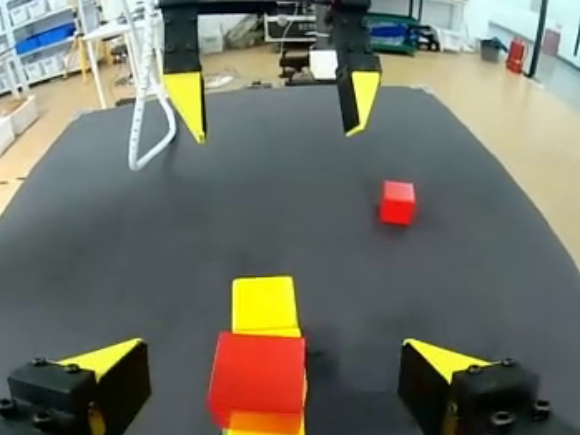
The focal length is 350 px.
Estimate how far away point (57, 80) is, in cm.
357.7
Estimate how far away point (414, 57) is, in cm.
340.7
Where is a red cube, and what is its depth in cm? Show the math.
Pixel: (399, 193)
Endpoints: (398, 181), (398, 224)
Size in pixels = 224 - 181 = 43 px
True size ≈ 4.2 cm
Depth = focal length · true size / size in pixels = 350 · 4.2 / 43 = 34.2 cm
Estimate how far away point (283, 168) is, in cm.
40.2
